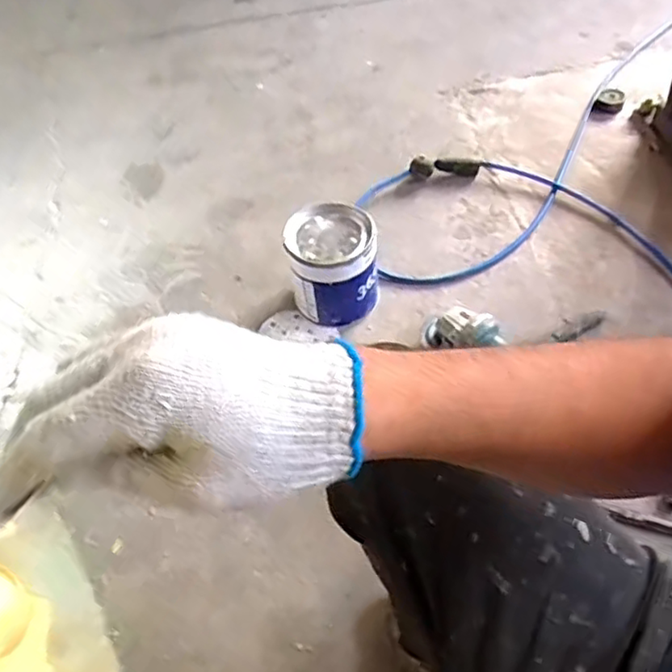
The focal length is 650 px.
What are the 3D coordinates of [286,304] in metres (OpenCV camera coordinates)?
(-0.089, -0.056, 1.164)

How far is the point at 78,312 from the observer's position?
4.040 feet

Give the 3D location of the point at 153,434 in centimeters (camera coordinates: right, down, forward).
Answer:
(-6.5, 3.5, 23.0)

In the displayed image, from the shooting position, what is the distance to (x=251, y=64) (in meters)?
1.83

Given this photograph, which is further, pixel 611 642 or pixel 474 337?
pixel 474 337

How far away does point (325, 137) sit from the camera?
1481 millimetres

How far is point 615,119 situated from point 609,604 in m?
1.35

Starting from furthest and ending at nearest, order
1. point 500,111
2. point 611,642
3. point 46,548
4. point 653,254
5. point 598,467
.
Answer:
point 500,111, point 653,254, point 611,642, point 598,467, point 46,548

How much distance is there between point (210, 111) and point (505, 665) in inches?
58.45

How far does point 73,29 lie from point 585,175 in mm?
1603

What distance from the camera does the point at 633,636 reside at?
1.443 feet

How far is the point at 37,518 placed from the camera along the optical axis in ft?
0.81

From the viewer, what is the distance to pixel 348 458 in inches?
10.01

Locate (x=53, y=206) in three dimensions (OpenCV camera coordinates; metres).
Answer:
(-0.640, -0.294, 1.465)

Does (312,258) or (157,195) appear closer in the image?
(312,258)

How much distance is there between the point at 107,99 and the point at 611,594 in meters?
1.79

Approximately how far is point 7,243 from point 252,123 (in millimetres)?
648

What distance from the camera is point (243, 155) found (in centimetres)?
146.7

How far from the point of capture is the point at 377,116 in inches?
60.24

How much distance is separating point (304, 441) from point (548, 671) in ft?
1.00

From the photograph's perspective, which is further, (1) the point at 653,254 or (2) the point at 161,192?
(2) the point at 161,192

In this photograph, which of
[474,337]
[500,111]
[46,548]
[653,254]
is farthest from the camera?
[500,111]

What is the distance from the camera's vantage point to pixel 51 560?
243 mm
